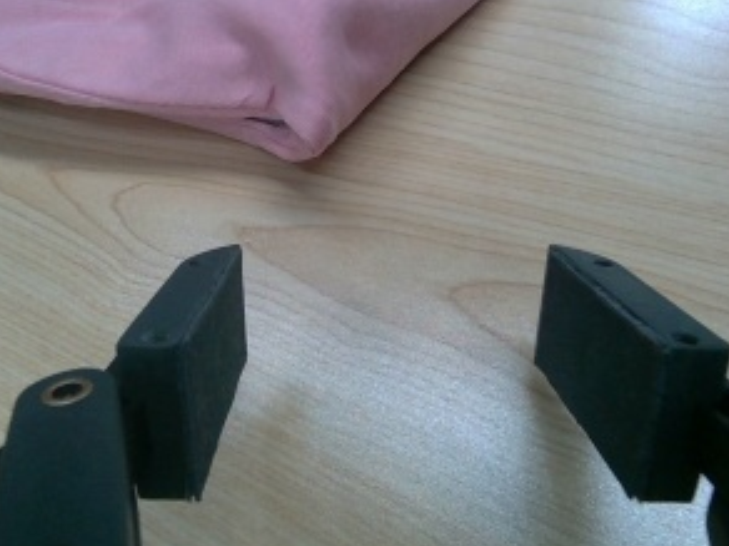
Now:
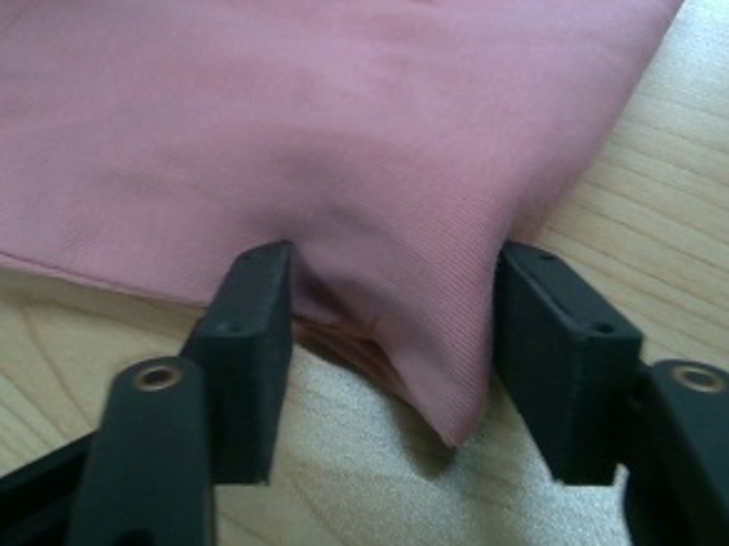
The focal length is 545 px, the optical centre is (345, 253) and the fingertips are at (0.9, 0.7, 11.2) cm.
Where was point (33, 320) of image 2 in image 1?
[57, 178]
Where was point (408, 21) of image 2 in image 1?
out of view
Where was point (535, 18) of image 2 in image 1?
out of view
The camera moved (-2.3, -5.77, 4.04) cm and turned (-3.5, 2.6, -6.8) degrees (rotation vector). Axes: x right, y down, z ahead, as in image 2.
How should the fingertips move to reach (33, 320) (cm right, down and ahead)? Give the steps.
Match in image 1: (57, 178)
Lens distortion: small
With the camera's turn undone = (57, 178) rotated by (3.5, -2.6, 6.8) degrees = (34, 105)
Disparity in y = 105 - 320 = -215 px
Pixels from centre = 105 - 253 = -148 px
Depth = (focal length * move down - pixels from centre * move ahead) / disparity = (545 * (-5.77) - (-148) * 4.04) / (-215) = (-3144.65 - (-597.92)) / (-215) = -2546.73 / (-215) = 11.8 cm
Right of the camera = (x - centre x) * depth / focal length = (33 - 345) * 11.8 / 545 = -6.8 cm
Down from the camera = (y - centre y) * depth / focal length = (320 - 253) * 11.8 / 545 = 1.5 cm
Offset = (right, down, depth) - fingertips = (-6.8, 1.5, 11.8) - (0.9, 0.7, 11.2) = (-7.7, 0.8, 0.6) cm
Between the fingers? no
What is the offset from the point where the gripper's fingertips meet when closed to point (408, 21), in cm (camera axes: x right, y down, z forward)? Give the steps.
Match in image 1: out of view, so can't triangulate
Estimated depth ~ 13.2 cm
Right of the camera = (x - centre x) * depth / focal length = (408 - 345) * 13.2 / 545 = 1.5 cm
Down from the camera = (y - centre y) * depth / focal length = (21 - 253) * 13.2 / 545 = -5.6 cm
Offset = (right, down, depth) - fingertips = (1.5, -5.6, 13.2) - (0.9, 0.7, 11.2) = (0.6, -6.3, 2.0) cm
Between the fingers? no
